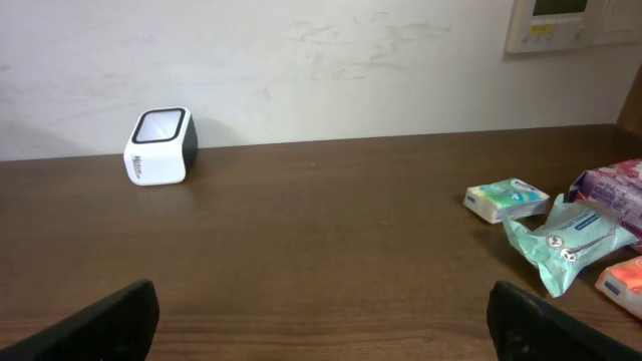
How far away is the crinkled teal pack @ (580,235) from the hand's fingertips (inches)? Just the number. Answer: 12
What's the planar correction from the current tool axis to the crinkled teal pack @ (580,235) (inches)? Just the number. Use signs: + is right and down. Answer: [9, 4]
